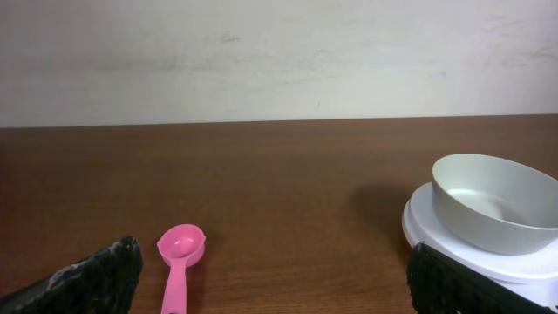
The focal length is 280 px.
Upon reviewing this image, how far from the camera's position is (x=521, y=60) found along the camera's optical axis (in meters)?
0.617

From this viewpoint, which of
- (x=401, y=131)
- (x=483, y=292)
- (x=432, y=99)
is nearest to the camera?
(x=483, y=292)

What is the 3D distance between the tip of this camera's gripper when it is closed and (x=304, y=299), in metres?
0.191

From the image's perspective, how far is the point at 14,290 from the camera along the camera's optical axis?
0.263 m

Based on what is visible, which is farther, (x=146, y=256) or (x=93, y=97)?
(x=93, y=97)

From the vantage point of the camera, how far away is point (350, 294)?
0.263 m

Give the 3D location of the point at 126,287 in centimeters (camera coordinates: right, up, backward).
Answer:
(-4.7, -4.0, -8.6)

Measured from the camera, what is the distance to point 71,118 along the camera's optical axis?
0.594 meters

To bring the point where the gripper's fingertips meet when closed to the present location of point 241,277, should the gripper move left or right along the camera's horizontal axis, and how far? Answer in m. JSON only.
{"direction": "left", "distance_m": 0.036}

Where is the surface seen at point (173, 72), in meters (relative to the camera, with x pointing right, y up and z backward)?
(-0.215, 0.170, -0.568)

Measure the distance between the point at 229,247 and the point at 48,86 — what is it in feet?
1.754

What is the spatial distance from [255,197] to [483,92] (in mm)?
602

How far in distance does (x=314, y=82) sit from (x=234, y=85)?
16.7cm

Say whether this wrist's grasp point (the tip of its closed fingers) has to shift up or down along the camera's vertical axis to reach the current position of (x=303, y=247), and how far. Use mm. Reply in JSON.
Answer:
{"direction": "down", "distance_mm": 66}

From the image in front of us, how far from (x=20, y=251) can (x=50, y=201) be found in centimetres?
8.8

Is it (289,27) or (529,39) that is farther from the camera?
(529,39)

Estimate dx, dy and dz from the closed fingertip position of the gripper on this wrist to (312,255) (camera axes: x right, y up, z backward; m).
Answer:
(0.036, -0.071, -0.208)

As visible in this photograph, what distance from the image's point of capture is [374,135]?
1.836ft

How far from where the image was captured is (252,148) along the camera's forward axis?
1.666 feet

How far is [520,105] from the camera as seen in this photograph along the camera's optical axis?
2.201 feet

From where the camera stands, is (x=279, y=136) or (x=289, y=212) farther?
(x=279, y=136)

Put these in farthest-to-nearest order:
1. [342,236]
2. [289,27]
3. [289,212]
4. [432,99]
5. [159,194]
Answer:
1. [432,99]
2. [289,27]
3. [159,194]
4. [289,212]
5. [342,236]

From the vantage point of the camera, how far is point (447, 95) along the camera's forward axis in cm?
64.3

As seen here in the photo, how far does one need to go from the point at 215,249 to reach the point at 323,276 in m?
0.118

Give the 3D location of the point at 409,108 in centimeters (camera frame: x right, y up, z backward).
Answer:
(29.9, 11.3, -65.0)

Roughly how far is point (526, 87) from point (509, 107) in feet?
0.171

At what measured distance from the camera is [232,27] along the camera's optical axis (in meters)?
0.537
